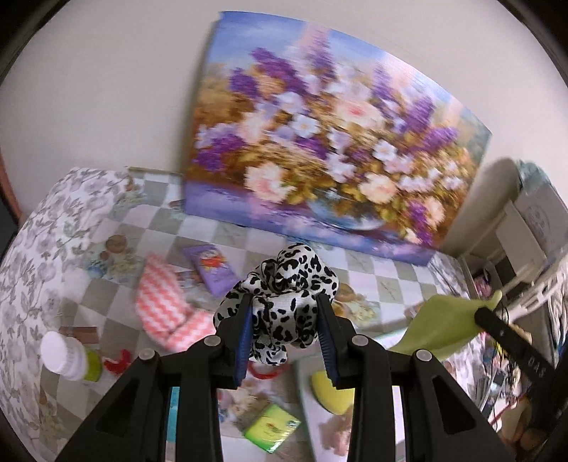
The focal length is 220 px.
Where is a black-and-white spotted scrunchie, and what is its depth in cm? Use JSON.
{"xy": [289, 277], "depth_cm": 11.9}
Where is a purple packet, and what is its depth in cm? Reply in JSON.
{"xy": [209, 267], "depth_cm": 31.1}
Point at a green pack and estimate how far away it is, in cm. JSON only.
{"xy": [272, 428], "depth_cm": 19.9}
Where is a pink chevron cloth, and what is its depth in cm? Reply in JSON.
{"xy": [163, 306], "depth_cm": 25.1}
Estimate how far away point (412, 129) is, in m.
0.300
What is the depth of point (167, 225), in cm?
37.3
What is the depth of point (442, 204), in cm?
38.0
